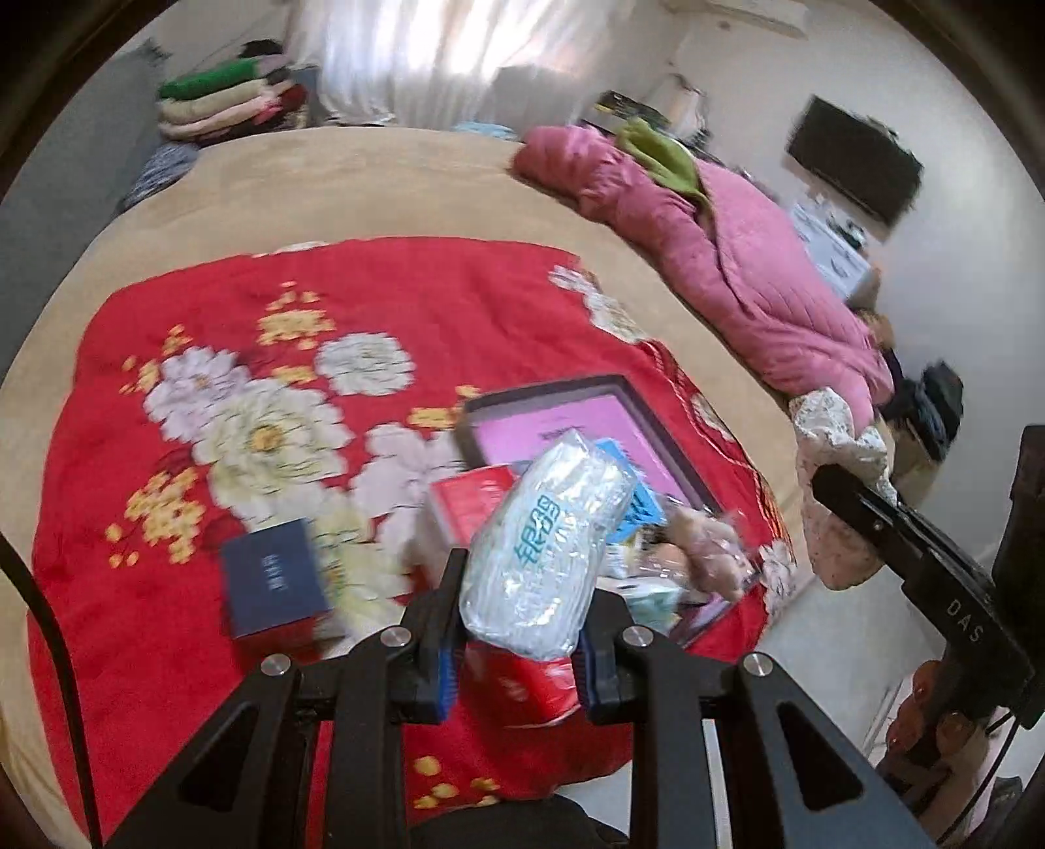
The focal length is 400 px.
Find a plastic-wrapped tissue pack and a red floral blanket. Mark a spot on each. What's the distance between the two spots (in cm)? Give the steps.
Plastic-wrapped tissue pack: at (528, 588), depth ~ 8.2 cm
Red floral blanket: at (245, 393), depth ~ 35.8 cm
Gap in the image plane ~ 31.4 cm
Depth gap = 35.8 - 8.2 = 27.6 cm
Total distance = sqrt(gap in the image plane**2 + depth gap**2) = sqrt(31.4**2 + 27.6**2) = 41.8 cm
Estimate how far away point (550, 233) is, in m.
0.786
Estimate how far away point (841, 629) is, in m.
0.980
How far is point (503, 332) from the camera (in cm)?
52.3
